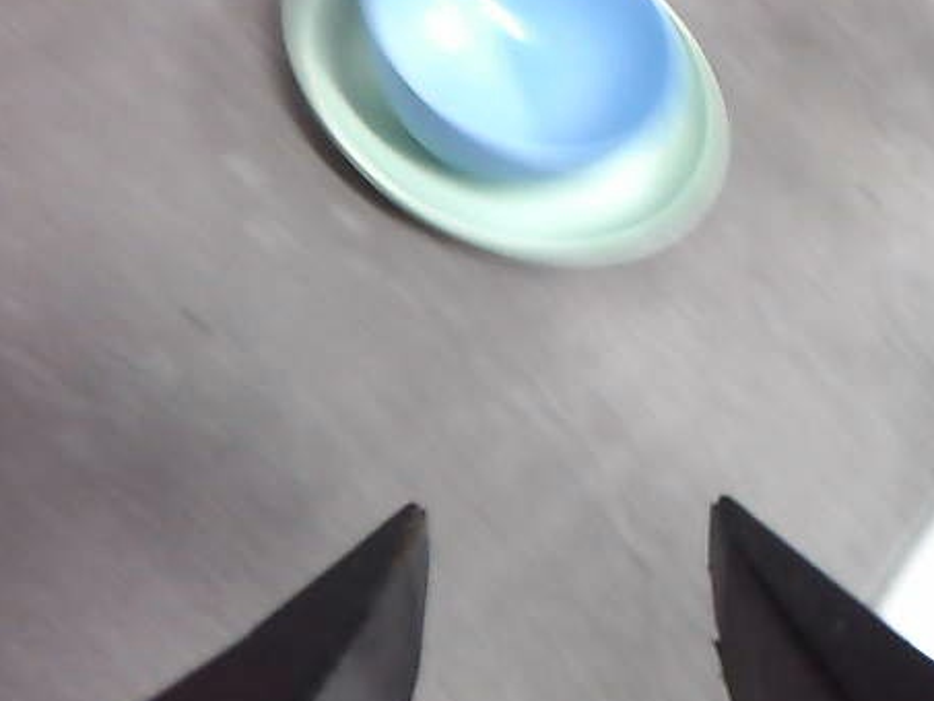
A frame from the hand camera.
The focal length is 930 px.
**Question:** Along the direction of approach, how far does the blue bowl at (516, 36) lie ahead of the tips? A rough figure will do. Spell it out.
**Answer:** three hundred seventy millimetres

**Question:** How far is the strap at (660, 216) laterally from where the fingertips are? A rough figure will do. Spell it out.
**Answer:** no strap in this image

